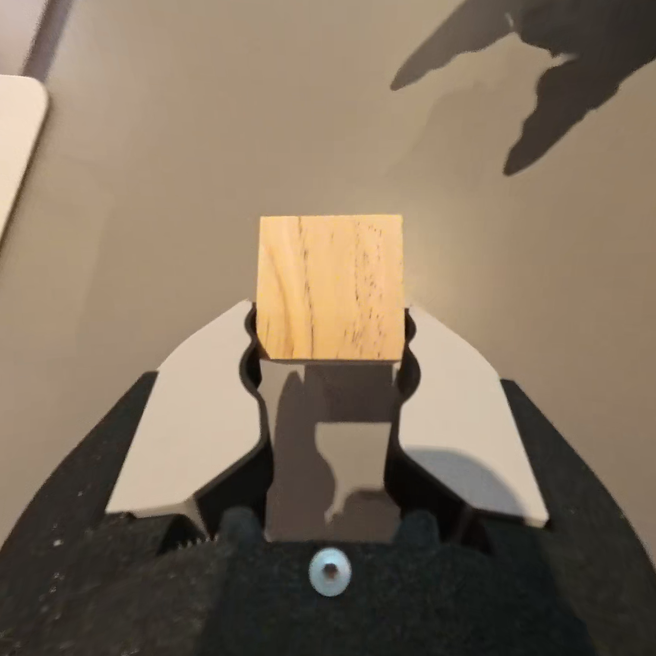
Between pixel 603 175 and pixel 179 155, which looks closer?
pixel 603 175

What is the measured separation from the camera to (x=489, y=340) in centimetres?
20.3

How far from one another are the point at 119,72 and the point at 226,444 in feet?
1.12

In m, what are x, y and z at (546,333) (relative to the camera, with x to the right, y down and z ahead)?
(0.128, 0.004, 0.200)

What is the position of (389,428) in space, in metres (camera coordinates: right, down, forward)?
(0.037, 0.060, 0.202)

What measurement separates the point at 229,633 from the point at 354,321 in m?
0.09

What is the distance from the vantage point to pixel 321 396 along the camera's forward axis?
21.1 centimetres

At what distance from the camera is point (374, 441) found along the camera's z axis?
0.662 ft

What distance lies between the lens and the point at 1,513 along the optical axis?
225mm

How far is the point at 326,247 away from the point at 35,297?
24.6 centimetres

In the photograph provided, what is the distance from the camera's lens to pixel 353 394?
0.685 ft

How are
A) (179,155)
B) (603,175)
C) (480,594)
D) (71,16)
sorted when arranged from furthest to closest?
(71,16)
(179,155)
(603,175)
(480,594)

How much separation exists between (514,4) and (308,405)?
0.31m

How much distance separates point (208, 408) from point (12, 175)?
12.43 inches

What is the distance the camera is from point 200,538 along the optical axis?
2.57 inches

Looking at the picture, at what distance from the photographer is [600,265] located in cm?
20.3

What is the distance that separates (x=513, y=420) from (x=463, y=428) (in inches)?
0.49

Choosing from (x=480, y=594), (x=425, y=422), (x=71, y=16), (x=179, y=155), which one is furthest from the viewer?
(x=71, y=16)

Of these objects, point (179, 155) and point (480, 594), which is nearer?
point (480, 594)

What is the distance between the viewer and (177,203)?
252 millimetres

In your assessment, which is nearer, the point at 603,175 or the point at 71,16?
the point at 603,175

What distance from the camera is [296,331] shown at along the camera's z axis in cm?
11.7

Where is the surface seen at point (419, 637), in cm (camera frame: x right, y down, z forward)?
(1.2, 3.9, 4.3)
